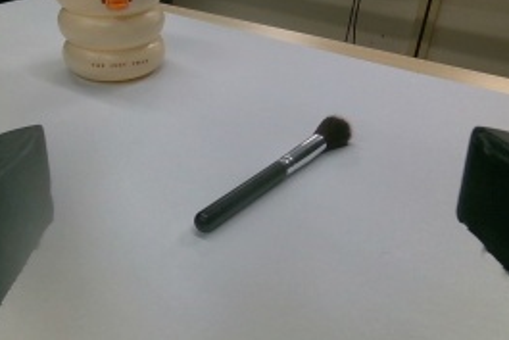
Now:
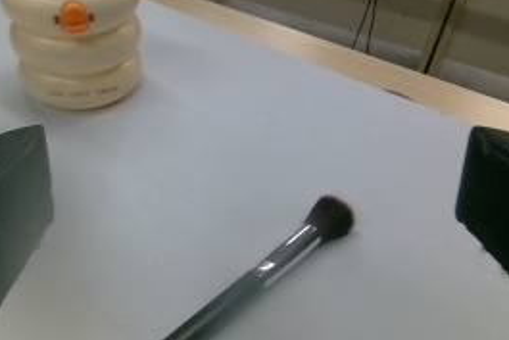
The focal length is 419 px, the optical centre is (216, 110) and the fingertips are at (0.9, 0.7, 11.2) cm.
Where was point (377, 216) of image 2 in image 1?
[372, 135]
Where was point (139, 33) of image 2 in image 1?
[162, 20]
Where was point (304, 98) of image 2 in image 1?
[304, 67]
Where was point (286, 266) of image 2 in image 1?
[302, 161]
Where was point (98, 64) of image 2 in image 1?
[134, 39]
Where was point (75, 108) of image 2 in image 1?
[112, 80]
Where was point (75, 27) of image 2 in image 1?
[118, 5]
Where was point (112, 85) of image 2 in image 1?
[144, 58]
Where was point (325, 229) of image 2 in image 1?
[330, 138]
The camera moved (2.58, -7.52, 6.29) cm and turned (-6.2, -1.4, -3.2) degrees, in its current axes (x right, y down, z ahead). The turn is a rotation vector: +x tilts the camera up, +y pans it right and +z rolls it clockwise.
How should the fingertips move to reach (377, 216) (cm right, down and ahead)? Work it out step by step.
Same point in image 1: (372, 135)
Lens distortion: small
Without the rotation = (372, 135) rotated by (6.2, 1.4, 3.2) degrees = (383, 99)
Disparity in y = 99 - 216 = -117 px
Pixels from centre = 99 - 110 = -11 px
Depth = (focal length · move down - pixels from centre · move ahead) / disparity = (419 · (-7.52) - (-11) · 6.29) / (-117) = (-3150.88 - (-69.19)) / (-117) = -3081.69 / (-117) = 26.3 cm
Right of the camera = (x - centre x) · depth / focal length = (377 - 216) · 26.3 / 419 = 10.1 cm
Down from the camera = (y - centre y) · depth / focal length = (216 - 110) · 26.3 / 419 = 6.7 cm
Offset = (right, down, depth) - fingertips = (10.1, 6.7, 26.3) - (0.9, 0.7, 11.2) = (9.2, 6.0, 15.1) cm
Between the fingers? no
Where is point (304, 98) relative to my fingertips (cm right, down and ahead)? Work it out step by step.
Same point in image 1: (304, 67)
Lens distortion: small
Without the rotation = (304, 67) rotated by (6.2, 1.4, 3.2) degrees = (320, 26)
Disparity in y = 26 - 98 = -72 px
Pixels from centre = 26 - 110 = -84 px
Depth = (focal length · move down - pixels from centre · move ahead) / disparity = (419 · (-7.52) - (-84) · 6.29) / (-72) = (-3150.88 - (-528.36)) / (-72) = -2622.52 / (-72) = 36.4 cm
Right of the camera = (x - centre x) · depth / focal length = (304 - 216) · 36.4 / 419 = 7.6 cm
Down from the camera = (y - centre y) · depth / focal length = (98 - 110) · 36.4 / 419 = -1.0 cm
Offset = (right, down, depth) - fingertips = (7.6, -1.0, 36.4) - (0.9, 0.7, 11.2) = (6.7, -1.7, 25.2) cm
Between the fingers? no
